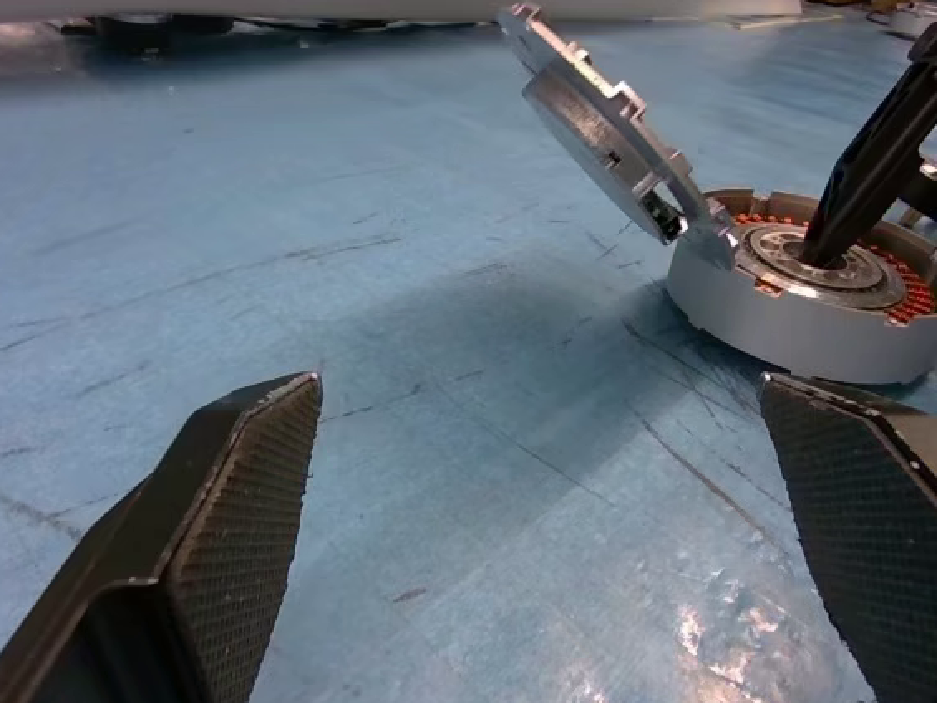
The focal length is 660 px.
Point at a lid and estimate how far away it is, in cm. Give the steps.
Position in the image: (594, 116)
Endpoints: (505, 10), (728, 267)
Apparent span = sqrt((728 - 505)**2 + (267 - 10)**2) = 340 px
Physical span ~ 9.0 cm
Distance from the camera = focal length * physical span / apparent span = 660 * 9.0 / 340 = 17.5 cm
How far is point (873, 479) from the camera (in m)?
0.075
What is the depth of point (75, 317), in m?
0.191
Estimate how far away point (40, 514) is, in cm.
13.5
